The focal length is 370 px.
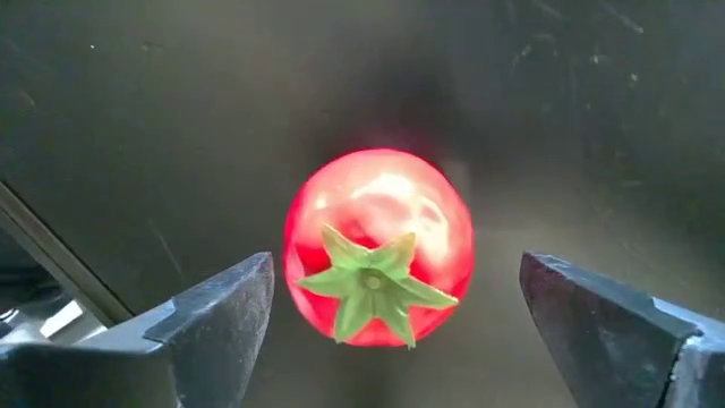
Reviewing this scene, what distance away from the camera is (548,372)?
186mm

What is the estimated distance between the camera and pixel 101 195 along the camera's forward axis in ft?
0.61

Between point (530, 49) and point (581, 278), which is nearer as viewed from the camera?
point (581, 278)

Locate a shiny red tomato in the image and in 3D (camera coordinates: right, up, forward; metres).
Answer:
(380, 246), at (0.004, -0.012, 0.108)

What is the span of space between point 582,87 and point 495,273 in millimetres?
86

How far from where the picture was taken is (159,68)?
6.32 inches

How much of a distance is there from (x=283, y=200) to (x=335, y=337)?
0.08m

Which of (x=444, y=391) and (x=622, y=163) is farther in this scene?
(x=444, y=391)

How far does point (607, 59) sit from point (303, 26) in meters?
0.12

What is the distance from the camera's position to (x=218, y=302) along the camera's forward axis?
7.3cm

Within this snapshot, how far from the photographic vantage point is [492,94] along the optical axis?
14.8 centimetres

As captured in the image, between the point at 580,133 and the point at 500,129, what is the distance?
32 mm

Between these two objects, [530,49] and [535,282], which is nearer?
[535,282]

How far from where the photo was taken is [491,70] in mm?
145

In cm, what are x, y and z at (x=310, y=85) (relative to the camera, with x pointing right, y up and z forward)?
(-2.4, 5.0, 15.5)

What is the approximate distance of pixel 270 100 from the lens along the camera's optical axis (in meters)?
0.16

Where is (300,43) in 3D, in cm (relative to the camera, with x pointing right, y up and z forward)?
(-2.7, 6.6, 15.0)

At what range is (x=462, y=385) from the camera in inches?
7.68
